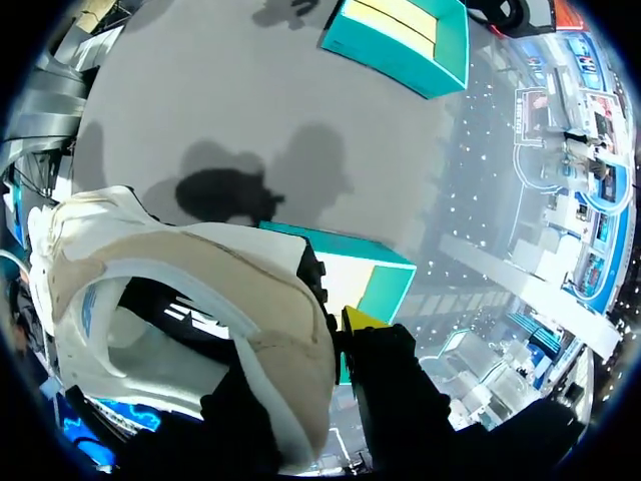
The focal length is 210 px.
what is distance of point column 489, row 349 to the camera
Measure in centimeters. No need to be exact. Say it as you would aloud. One hundred centimetres
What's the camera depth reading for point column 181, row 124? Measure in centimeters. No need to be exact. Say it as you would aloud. Thirty-two centimetres
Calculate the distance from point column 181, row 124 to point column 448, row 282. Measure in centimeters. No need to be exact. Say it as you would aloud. Eighty-seven centimetres
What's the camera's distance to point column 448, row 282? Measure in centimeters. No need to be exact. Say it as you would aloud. Sixty-three centimetres
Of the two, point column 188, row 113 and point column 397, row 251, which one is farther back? Point column 397, row 251
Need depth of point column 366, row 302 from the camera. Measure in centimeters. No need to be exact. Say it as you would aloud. Fifty-two centimetres
